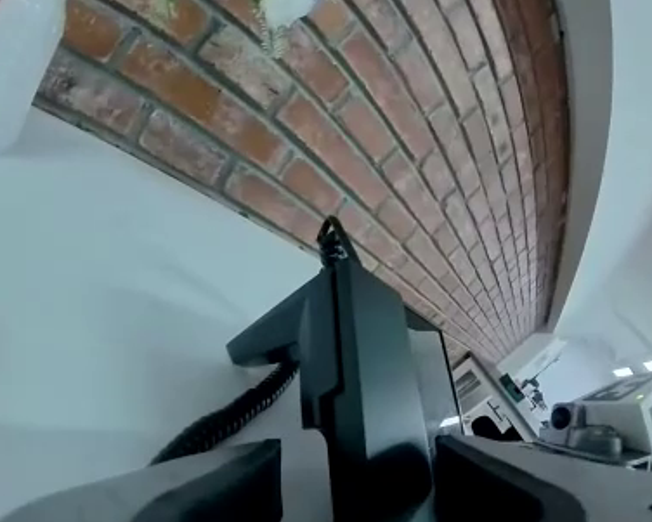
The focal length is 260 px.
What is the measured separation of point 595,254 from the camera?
0.91 meters

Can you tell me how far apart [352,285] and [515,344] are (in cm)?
273.0

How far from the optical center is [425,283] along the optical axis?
0.72 meters

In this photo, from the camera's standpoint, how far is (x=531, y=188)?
2.120ft

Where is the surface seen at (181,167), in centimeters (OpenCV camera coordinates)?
(-18.9, -12.7, 33.1)

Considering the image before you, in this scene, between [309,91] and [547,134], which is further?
[547,134]

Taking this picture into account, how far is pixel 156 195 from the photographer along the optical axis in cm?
27.6

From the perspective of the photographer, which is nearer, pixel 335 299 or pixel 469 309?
pixel 335 299

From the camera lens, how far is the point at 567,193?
0.71 metres

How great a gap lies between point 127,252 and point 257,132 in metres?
0.24

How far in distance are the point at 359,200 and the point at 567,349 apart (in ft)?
16.97

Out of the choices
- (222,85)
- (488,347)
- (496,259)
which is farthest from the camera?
(488,347)

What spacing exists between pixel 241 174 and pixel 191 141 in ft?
0.26

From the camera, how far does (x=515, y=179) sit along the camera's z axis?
0.60 m

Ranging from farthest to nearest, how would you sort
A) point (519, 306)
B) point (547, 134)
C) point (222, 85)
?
point (519, 306)
point (547, 134)
point (222, 85)

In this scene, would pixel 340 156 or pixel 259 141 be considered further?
pixel 340 156

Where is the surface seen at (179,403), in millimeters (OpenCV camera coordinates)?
(-78, 70, 116)

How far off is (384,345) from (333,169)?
36.3 cm

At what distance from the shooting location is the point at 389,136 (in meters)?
0.42

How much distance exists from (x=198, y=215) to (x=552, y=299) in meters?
2.15

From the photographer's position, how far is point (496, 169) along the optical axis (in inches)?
21.69

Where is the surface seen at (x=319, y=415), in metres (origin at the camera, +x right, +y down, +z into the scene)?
(-0.004, 0.062, 0.095)

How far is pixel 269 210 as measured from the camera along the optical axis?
419mm
